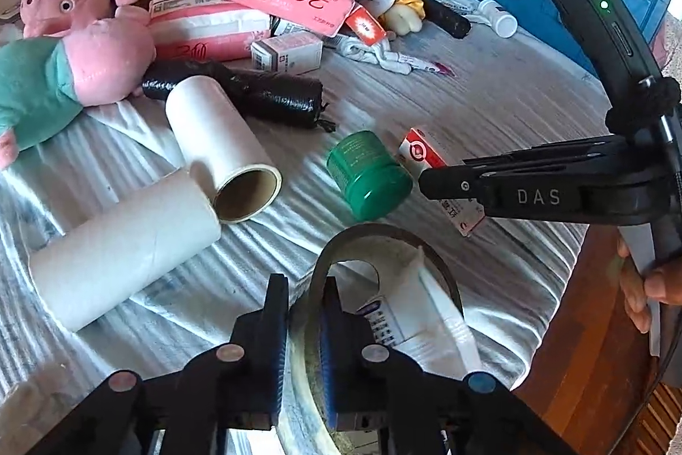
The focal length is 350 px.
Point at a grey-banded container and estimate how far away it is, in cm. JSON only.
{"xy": [391, 239], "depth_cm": 14.4}
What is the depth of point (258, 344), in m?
0.084
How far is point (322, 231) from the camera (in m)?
0.207
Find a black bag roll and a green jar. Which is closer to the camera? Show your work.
Black bag roll: at (267, 89), depth ≈ 24.8 cm
Green jar: at (369, 174), depth ≈ 19.3 cm
Comparison: 19.3 < 24.8
Answer: green jar
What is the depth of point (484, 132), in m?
0.287
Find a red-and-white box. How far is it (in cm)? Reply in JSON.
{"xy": [422, 152], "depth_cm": 20.6}
